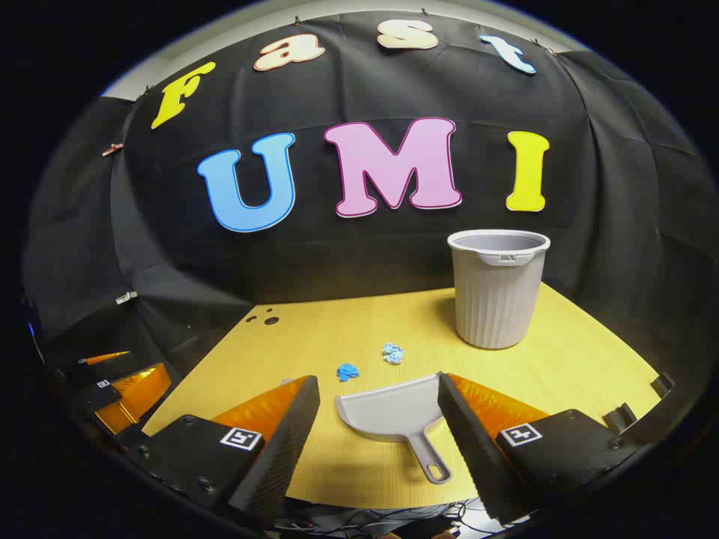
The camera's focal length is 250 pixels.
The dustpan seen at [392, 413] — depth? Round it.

Maybe 0.33 m.

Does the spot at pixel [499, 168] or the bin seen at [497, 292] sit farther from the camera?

The spot at pixel [499, 168] is farther.

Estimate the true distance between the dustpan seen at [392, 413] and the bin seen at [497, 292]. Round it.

approx 0.30 m

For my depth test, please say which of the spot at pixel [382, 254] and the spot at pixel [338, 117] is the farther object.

The spot at pixel [382, 254] is further away.

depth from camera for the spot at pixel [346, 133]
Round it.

It's 0.53 m away.

